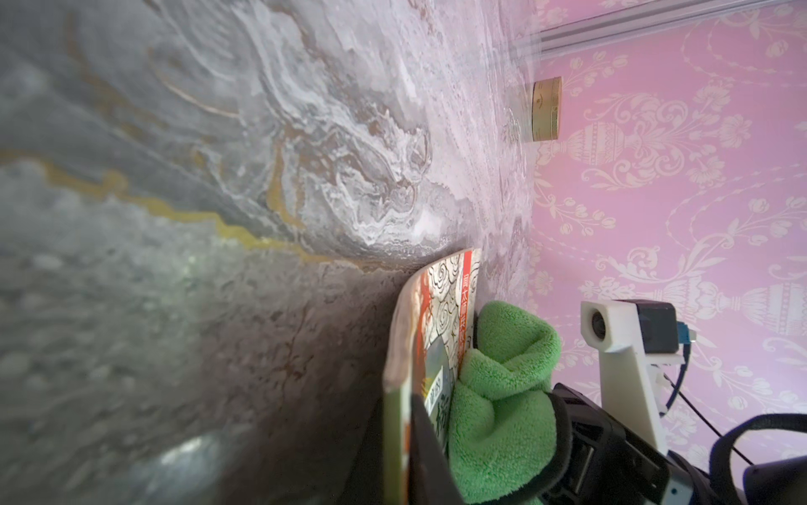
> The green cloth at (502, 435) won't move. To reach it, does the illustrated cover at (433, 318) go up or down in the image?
down
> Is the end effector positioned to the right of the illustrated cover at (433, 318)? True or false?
false
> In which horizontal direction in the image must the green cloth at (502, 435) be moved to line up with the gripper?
left
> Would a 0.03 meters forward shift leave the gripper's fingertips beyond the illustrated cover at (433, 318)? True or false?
false
